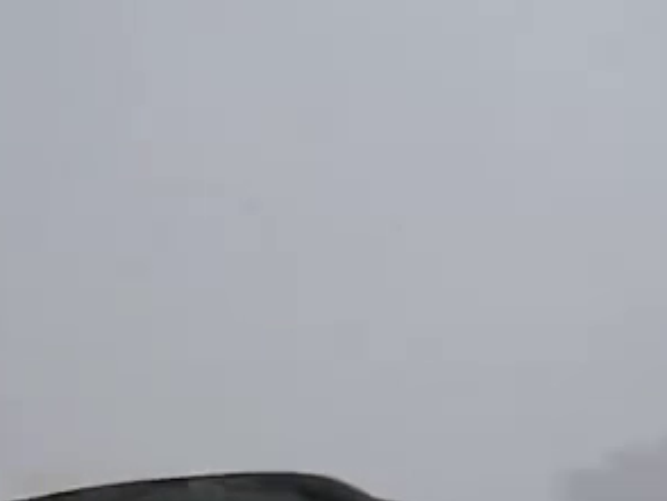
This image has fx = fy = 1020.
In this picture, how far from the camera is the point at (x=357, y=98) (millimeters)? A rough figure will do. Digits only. 401
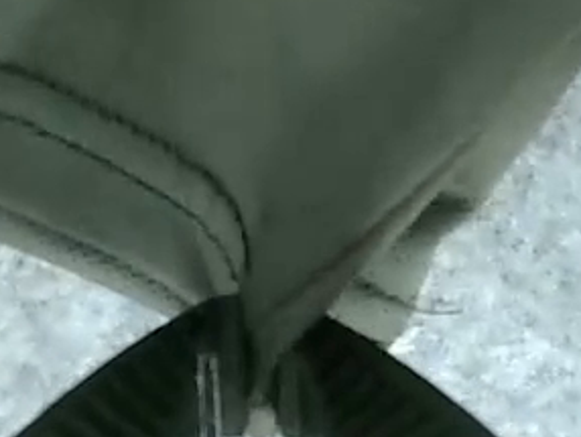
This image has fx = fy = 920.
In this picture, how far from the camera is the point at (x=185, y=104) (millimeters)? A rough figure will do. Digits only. 130
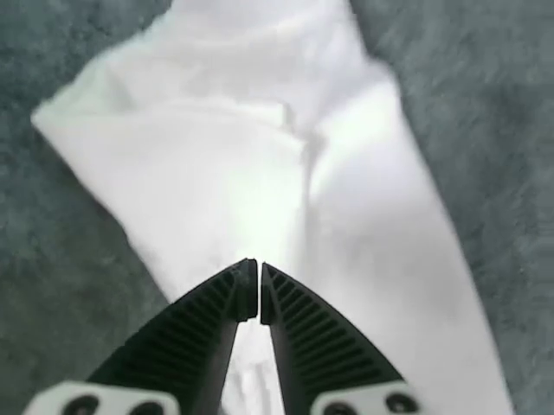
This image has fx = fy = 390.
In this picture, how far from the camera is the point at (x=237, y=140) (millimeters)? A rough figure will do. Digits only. 164
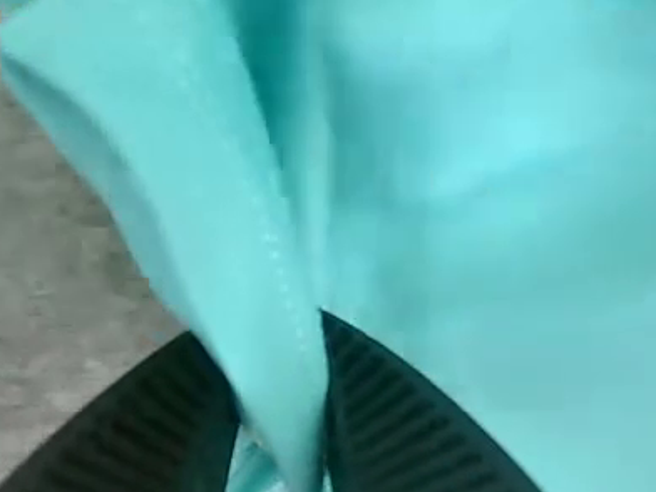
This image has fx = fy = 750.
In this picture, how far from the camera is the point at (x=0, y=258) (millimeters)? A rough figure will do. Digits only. 149
